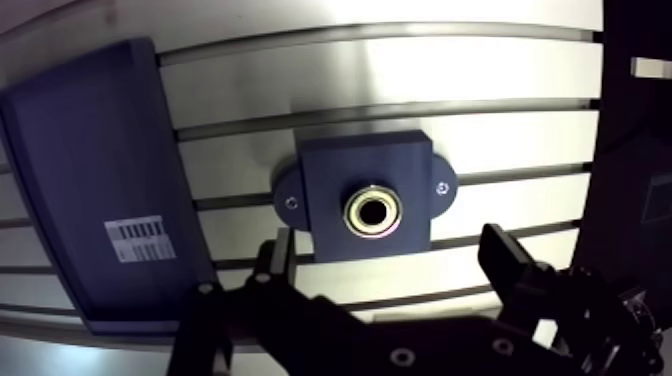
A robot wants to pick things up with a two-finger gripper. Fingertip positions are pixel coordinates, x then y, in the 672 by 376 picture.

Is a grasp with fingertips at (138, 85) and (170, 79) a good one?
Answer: Yes

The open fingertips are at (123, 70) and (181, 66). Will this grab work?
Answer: Yes

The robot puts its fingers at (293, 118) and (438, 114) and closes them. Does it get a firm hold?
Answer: No

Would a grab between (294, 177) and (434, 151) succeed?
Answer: Yes

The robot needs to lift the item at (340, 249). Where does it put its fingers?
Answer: [[296, 200], [436, 184]]

